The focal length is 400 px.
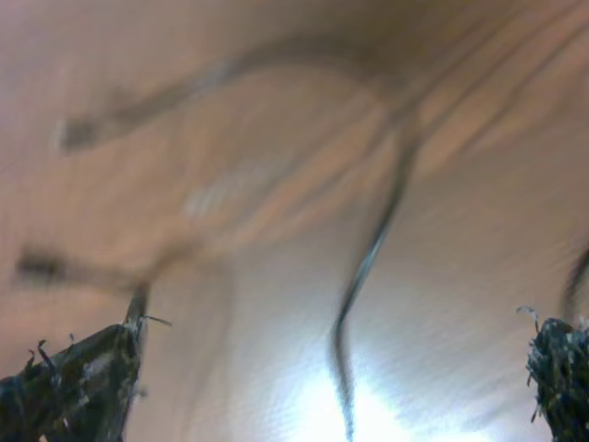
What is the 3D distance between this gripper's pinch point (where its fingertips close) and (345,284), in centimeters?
17.5

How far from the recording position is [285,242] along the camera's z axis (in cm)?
27.7

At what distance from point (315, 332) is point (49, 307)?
21.2cm

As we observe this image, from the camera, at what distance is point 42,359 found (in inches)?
12.89

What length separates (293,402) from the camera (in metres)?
0.28

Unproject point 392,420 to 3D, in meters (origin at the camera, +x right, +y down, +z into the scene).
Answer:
(0.066, 0.133, 0.261)

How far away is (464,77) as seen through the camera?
24.6 centimetres

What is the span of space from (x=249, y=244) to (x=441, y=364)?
15.1 cm

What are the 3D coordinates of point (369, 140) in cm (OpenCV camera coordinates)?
(5.1, -5.3, 26.2)

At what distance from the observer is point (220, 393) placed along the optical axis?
291 millimetres

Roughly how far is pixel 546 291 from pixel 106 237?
31.0 centimetres

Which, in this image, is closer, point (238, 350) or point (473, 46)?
point (473, 46)

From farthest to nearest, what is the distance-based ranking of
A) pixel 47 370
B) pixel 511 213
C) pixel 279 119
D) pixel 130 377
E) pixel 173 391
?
pixel 173 391 → pixel 279 119 → pixel 511 213 → pixel 130 377 → pixel 47 370

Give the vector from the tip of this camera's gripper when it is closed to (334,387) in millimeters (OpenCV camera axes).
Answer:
(21, 79, 176)

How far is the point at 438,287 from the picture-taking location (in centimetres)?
25.3

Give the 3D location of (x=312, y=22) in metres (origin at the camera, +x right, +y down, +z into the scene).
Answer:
(0.013, -0.135, 0.270)

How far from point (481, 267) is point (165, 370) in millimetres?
236

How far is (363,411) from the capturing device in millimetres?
266

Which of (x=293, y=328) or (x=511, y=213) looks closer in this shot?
(x=511, y=213)

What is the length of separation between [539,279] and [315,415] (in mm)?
173

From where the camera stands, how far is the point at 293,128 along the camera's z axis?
0.27m

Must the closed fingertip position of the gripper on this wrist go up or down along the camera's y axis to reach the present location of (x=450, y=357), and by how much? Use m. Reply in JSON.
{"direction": "down", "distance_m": 0.055}

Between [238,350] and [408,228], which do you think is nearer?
[408,228]

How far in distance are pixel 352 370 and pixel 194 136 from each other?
0.20 metres

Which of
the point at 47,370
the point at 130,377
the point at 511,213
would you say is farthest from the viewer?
the point at 511,213

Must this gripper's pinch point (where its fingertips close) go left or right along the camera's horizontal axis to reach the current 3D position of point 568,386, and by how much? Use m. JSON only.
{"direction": "right", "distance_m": 0.051}

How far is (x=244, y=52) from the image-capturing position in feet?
0.92
